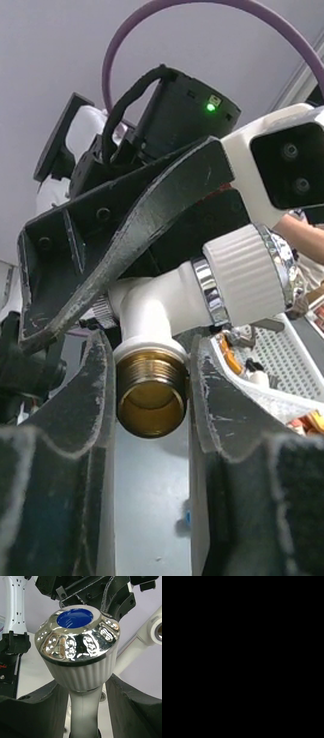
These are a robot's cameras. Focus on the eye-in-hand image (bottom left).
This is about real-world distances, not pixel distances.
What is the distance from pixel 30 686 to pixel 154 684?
691mm

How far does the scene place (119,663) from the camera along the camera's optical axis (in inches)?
9.12

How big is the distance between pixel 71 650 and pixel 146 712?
45 millimetres

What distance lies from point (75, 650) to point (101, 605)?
102mm

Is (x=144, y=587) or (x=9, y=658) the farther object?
(x=9, y=658)

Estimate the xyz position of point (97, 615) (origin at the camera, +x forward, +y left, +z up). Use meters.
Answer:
(0.082, -0.010, 0.026)

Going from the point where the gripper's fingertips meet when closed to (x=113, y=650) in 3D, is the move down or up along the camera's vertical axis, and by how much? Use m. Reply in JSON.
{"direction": "up", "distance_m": 0.021}

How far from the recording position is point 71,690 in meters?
0.101

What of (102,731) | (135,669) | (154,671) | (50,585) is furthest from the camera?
(135,669)

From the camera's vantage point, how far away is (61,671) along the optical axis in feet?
0.247

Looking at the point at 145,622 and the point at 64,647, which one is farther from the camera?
the point at 145,622

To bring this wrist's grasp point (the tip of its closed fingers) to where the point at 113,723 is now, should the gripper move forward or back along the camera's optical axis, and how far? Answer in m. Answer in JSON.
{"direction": "back", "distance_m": 0.052}

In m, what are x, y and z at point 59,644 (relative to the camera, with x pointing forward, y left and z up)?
(0.073, 0.012, 0.007)

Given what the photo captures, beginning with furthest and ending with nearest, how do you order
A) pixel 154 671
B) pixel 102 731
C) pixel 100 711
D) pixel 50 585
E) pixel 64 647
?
pixel 154 671
pixel 100 711
pixel 102 731
pixel 50 585
pixel 64 647

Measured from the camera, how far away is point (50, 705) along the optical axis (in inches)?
2.87

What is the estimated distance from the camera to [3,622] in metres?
0.673

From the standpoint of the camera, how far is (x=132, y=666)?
0.934m

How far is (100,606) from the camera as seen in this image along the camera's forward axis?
0.540 feet

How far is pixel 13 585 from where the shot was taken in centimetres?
41.8

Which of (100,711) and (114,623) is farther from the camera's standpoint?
(100,711)

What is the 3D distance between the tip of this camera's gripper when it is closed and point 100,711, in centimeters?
53.0

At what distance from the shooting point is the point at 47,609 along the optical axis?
0.715m

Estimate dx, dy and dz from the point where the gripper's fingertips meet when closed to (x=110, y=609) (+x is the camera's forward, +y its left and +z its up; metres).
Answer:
(0.029, -0.033, 0.082)

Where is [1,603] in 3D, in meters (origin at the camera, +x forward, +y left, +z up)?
(0.653, 0.383, 0.260)

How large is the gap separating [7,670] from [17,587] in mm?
287

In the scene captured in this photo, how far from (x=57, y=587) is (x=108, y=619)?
0.759 ft

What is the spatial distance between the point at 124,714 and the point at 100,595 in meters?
0.158
